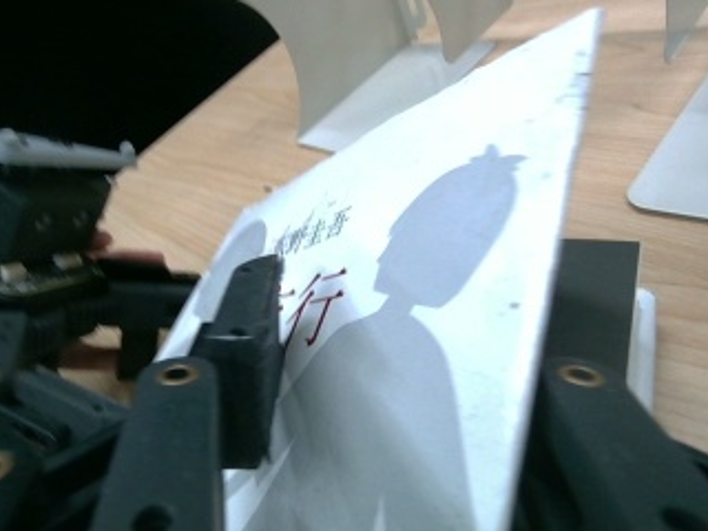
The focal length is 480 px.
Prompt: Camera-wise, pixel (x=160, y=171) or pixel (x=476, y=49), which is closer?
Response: Pixel (x=476, y=49).

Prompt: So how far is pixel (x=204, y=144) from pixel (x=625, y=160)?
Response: Looks like 34.8 centimetres.

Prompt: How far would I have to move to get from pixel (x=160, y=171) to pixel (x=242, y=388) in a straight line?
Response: The distance is about 41.8 centimetres.

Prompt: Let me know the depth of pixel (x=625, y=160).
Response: 22.0 centimetres from the camera.

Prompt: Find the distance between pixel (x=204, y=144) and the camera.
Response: Close to 44.3 centimetres.

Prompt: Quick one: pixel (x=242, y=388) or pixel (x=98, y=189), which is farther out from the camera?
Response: Pixel (x=98, y=189) is the more distant one.

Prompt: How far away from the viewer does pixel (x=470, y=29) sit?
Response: It's roughly 29.6 centimetres from the lens.

